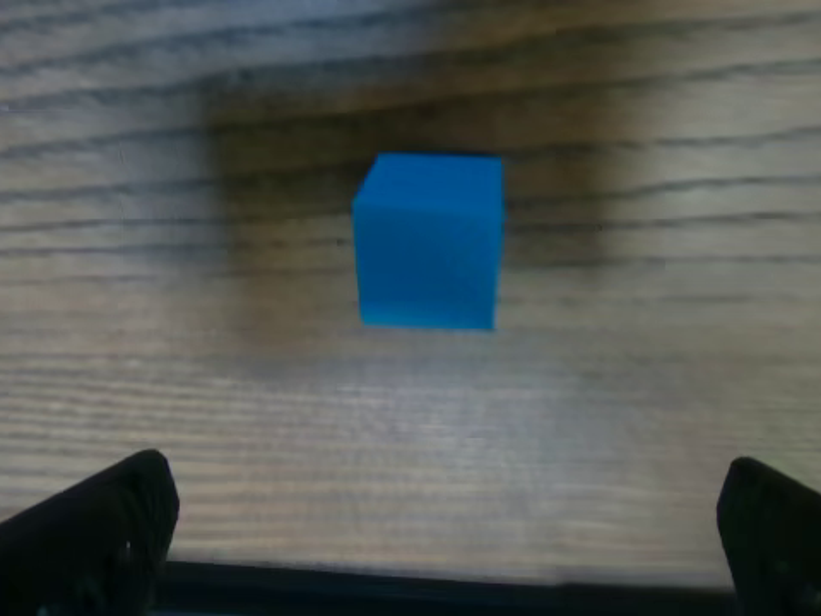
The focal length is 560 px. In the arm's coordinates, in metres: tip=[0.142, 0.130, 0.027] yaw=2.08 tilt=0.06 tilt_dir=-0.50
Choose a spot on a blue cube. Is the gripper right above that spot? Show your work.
Blue cube: pixel (431, 240)
Going straight down, the gripper lands at: (458, 339)
Offset right in the image: about -0.005 m
Offset up in the image: about 0.038 m
Image right, in the arm's axes = (cos(yaw), sin(yaw)) = (cos(2.08), sin(2.08)) = (-0.487, 0.873)
Image up, in the arm's axes = (-sin(yaw), cos(yaw)) = (-0.873, -0.487)
Move = offset right * image right + offset up * image up = -0.005 * (-0.487, 0.873) + 0.038 * (-0.873, -0.487) = (-0.031, -0.023) m
New position = tip + move = (0.142, 0.130) + (-0.031, -0.023) = (0.111, 0.107) m
Length of the move = sqrt((-0.031)^2 + (-0.023)^2) = 0.039 m
Lined up (within 0.02 m)? 0.039 >= 0.02, so no
